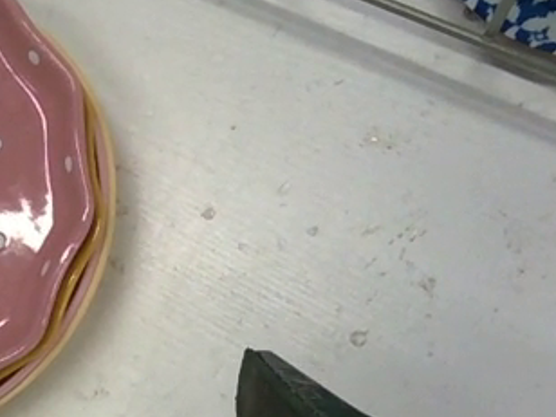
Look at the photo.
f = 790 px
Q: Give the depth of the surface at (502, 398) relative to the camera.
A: 31.7 cm from the camera.
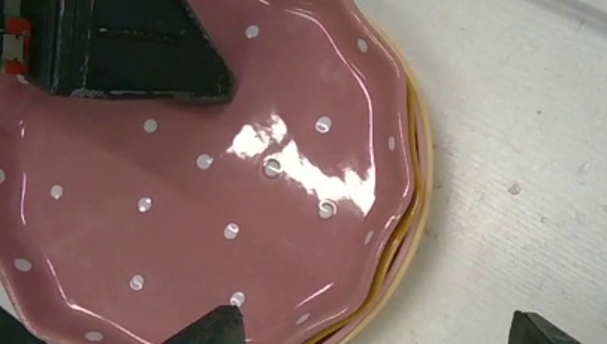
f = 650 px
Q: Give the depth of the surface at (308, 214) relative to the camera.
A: 28.4 cm from the camera.
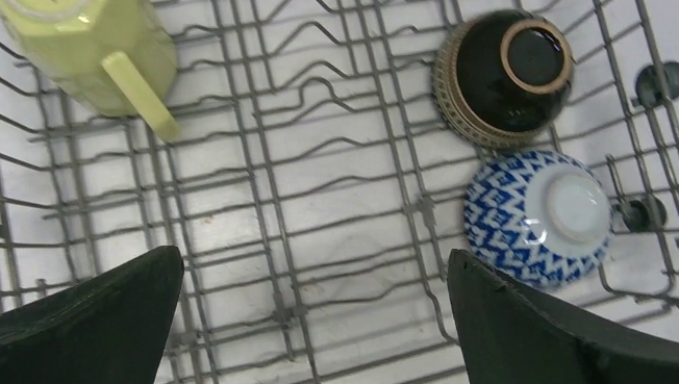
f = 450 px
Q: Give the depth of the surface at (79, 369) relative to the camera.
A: 8.8 cm from the camera.
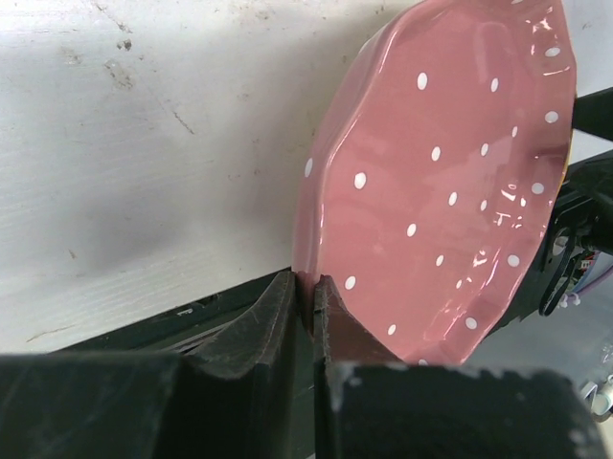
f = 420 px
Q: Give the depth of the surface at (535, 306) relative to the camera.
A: 44.9 cm from the camera.
